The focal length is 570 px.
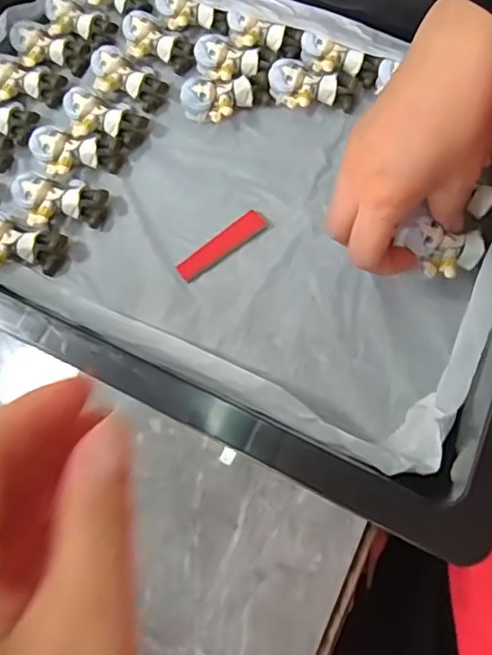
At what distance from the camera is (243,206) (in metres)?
0.383

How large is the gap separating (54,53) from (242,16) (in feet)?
0.486

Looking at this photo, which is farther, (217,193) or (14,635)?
(217,193)

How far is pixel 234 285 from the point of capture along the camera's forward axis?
371 mm

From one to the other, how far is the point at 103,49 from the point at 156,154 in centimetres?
9.1

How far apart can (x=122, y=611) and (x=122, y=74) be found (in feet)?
1.179

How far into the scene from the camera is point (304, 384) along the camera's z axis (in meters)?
0.348

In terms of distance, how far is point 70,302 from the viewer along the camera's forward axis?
0.380 meters

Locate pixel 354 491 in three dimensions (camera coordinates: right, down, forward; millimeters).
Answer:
(46, 62, 252)

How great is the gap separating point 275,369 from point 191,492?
79 millimetres

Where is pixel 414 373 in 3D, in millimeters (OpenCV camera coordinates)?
(99, 23, 339)

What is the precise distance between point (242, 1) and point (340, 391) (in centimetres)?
28.8

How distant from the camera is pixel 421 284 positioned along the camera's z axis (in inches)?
13.69

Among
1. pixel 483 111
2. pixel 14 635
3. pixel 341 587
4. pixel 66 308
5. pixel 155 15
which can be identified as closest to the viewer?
pixel 14 635

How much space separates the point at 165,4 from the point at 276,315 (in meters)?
0.262

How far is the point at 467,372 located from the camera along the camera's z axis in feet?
1.002

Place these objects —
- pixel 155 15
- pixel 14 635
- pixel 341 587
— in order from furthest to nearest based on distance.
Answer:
1. pixel 155 15
2. pixel 341 587
3. pixel 14 635

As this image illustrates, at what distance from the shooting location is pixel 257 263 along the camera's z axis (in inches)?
14.61

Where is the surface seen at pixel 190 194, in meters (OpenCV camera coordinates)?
(-0.037, -0.094, 0.392)

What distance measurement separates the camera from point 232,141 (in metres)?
0.400

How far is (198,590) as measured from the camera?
13.41 inches

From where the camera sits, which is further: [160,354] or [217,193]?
[217,193]

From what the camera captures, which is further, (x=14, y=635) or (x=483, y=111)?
(x=483, y=111)
